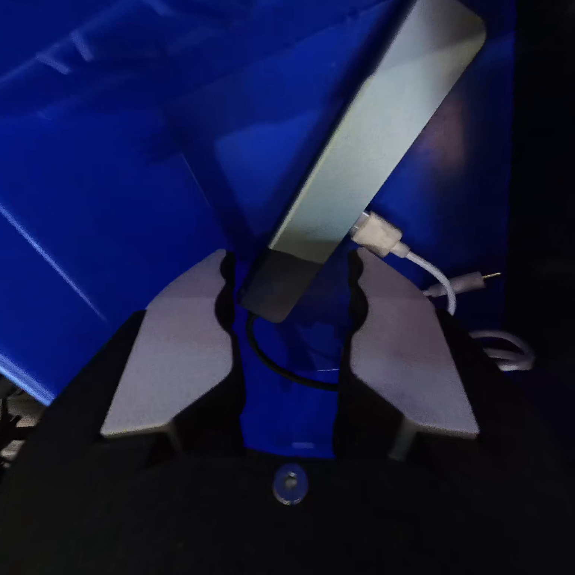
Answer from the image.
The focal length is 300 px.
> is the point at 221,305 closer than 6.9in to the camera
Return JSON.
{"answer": true}
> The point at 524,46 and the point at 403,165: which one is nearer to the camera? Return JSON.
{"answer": "point at 524,46"}
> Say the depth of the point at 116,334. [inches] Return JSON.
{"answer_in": 3.3}
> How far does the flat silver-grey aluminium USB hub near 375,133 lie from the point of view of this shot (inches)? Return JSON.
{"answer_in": 4.0}
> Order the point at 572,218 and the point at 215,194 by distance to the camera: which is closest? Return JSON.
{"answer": "point at 572,218"}
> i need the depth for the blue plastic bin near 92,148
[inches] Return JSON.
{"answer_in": 3.8}
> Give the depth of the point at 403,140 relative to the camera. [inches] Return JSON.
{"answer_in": 4.0}
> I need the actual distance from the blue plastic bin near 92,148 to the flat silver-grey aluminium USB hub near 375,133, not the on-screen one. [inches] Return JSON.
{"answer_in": 3.7}
